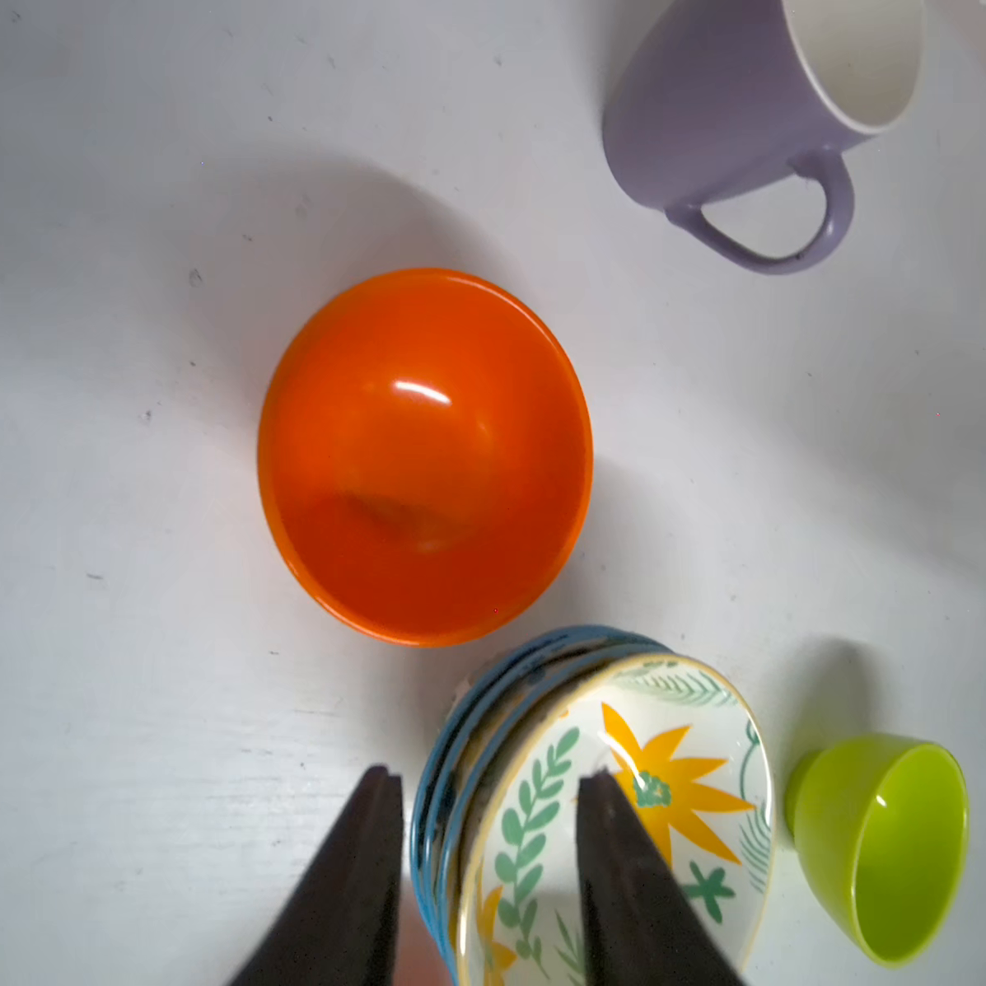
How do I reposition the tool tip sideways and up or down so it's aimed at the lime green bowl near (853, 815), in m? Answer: 0.18 m right and 0.18 m down to line up with the lime green bowl near (853, 815).
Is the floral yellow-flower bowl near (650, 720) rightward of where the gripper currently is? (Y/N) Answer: Y
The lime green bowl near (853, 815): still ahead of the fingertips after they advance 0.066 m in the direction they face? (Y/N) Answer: Y
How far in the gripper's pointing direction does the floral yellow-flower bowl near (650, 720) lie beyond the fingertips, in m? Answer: 0.09 m ahead.
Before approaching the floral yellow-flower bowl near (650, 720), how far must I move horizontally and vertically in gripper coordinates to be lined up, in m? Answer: Aligning the claw with the floral yellow-flower bowl near (650, 720) in the gripper frame takes 0.06 m right and 0.08 m down.
